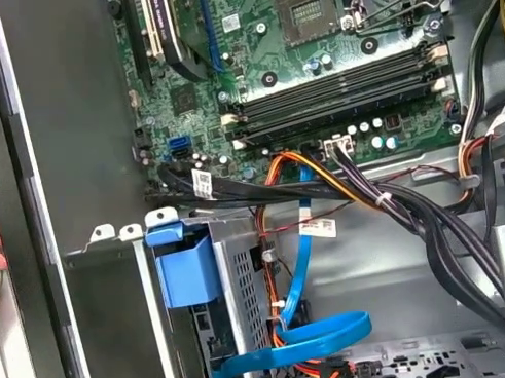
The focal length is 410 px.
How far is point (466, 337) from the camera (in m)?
0.305
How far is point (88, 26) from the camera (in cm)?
30.8
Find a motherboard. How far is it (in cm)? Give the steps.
Pixel: (239, 81)
Edges: (128, 95), (451, 70)
Size in the image = √((451 − 128)² + (95 − 70)²) = 324 px
Real size ≈ 24.5 cm
Distance from the camera = focal length × real size ÷ size in the image = 410 × 24.5 ÷ 324 = 31.0 cm
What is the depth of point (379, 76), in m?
0.285
